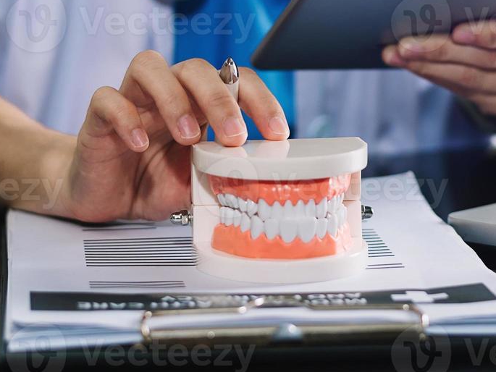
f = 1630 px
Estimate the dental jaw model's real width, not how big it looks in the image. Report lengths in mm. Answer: Around 72 mm
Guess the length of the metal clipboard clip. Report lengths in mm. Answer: Around 115 mm
